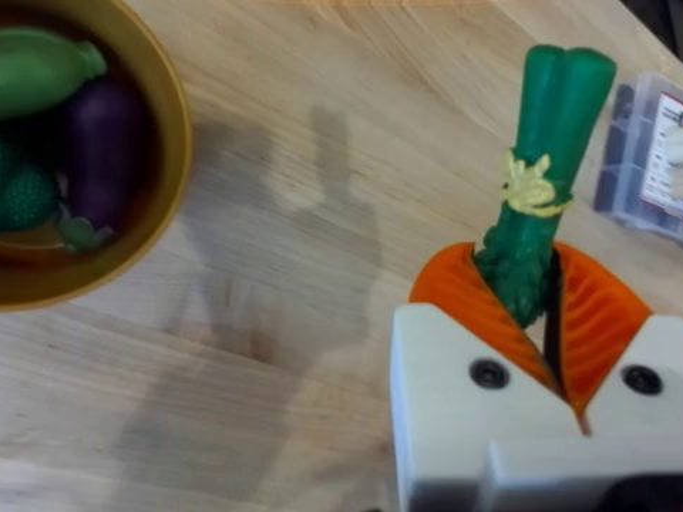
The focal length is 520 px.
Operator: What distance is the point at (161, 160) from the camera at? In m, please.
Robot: 0.288
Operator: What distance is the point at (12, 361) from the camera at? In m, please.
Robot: 0.295
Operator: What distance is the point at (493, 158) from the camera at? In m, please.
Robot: 0.425
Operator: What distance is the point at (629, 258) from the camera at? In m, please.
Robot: 0.495
